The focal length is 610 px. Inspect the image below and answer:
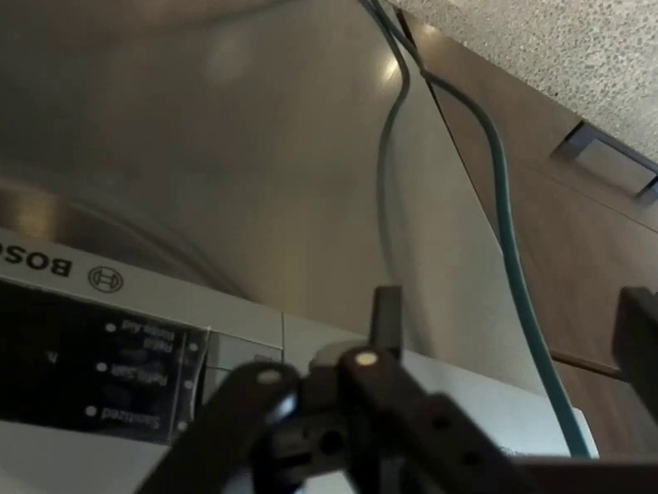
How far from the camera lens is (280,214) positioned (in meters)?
0.336

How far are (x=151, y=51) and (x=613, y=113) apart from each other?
90.6 cm

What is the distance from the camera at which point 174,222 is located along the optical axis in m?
0.288

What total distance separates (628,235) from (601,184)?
10.1 centimetres

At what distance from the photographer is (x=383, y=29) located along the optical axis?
0.686 metres

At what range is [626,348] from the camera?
0.492ft

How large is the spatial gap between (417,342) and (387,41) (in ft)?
1.453

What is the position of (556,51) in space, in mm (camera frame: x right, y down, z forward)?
(368, -317, 961)

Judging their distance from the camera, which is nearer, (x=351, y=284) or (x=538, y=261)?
(x=351, y=284)

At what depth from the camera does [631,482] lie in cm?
8.5

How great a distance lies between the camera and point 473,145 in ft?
1.921

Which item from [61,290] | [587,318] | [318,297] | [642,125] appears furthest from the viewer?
[642,125]

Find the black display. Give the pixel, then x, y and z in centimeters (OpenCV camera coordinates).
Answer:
(19, 342), at (-9.2, 2.9, 19.4)

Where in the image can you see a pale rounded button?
[335,352]

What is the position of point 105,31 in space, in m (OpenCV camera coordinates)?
(-0.127, -0.124, 0.370)

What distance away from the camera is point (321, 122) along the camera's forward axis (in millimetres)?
440

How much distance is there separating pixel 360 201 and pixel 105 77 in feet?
0.519

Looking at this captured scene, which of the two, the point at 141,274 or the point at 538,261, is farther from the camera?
the point at 538,261

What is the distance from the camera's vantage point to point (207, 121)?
1.189 ft
